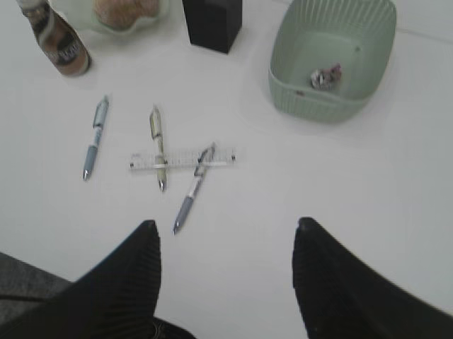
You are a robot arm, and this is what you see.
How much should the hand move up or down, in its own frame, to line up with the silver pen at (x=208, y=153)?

The gripper should go 13.7 cm down.

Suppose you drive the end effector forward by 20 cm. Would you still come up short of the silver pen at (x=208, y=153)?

Yes.

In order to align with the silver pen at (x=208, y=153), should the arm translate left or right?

It's left for the silver pen at (x=208, y=153).

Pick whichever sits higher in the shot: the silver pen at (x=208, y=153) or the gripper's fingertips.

In the shot, the silver pen at (x=208, y=153) appears higher than the gripper's fingertips.

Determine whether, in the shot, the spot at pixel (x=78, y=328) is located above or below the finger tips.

The spot at pixel (x=78, y=328) appears below the finger tips in the shot.

